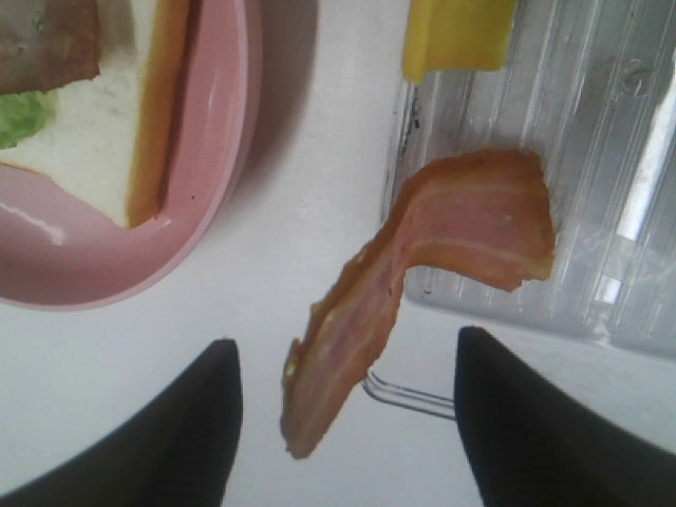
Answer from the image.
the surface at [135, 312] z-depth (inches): 9.6
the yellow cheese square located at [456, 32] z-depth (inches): 5.6
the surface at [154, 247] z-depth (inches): 8.2
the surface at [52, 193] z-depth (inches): 8.9
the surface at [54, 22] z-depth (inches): 6.4
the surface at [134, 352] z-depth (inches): 10.0
